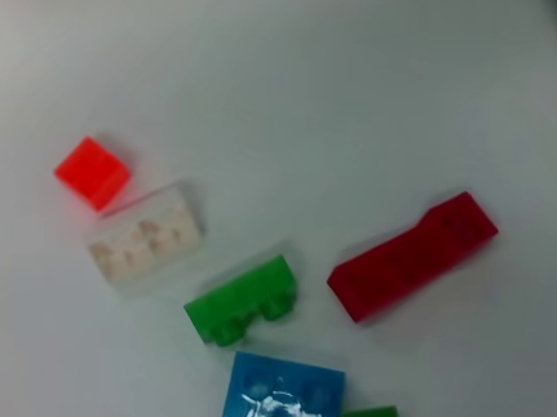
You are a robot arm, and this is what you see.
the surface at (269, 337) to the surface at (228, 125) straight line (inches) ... 2.8
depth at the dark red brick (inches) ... 8.9
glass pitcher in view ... no
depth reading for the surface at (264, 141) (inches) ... 9.8
